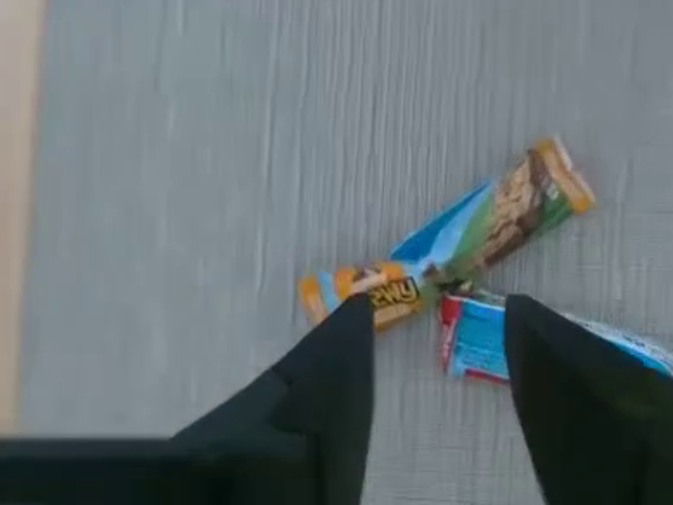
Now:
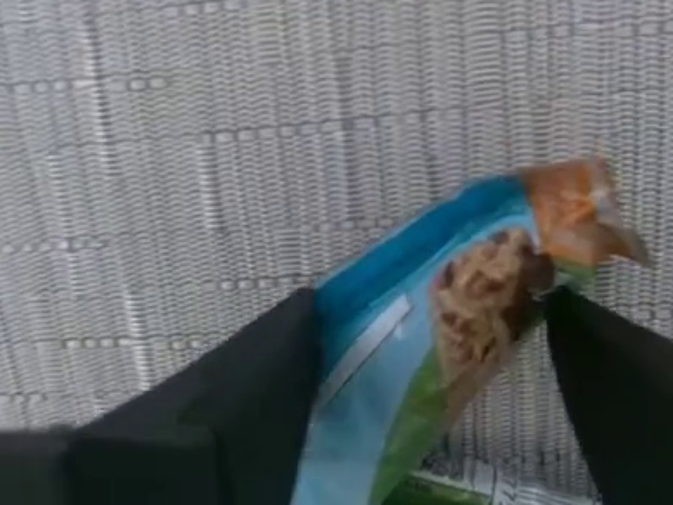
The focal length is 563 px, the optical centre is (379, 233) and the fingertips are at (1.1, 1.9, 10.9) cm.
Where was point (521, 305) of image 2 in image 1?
[529, 217]
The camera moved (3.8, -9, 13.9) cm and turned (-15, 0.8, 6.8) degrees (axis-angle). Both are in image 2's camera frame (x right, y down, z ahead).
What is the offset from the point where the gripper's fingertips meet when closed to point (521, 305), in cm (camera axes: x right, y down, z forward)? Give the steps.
Match in image 1: (529, 217)
Lens distortion: small
With the camera's turn undone = (529, 217) rotated by (15, -0.8, -6.8) degrees = (515, 47)
Disparity in y = 47 − 305 = -258 px
Pixels from centre = 47 − 233 = -186 px
Depth = (focal length × move down − pixels from centre × move ahead) ÷ disparity = (563 × (-9) − (-186) × 13.9) ÷ (-258) = (-5067 − (-2585.4)) ÷ (-258) = -2481.6 ÷ (-258) = 9.6 cm
Right of the camera = (x − centre x) × depth ÷ focal length = (521 − 379) × 9.6 ÷ 563 = 2.4 cm
Down from the camera = (y − centre y) × depth ÷ focal length = (305 − 233) × 9.6 ÷ 563 = 1.2 cm
From the fingertips = (right, down, depth) − fingertips = (2.4, 1.2, 9.6) − (1.1, 1.9, 10.9) = (1.3, -0.7, -1.3) cm
Between the fingers? maybe
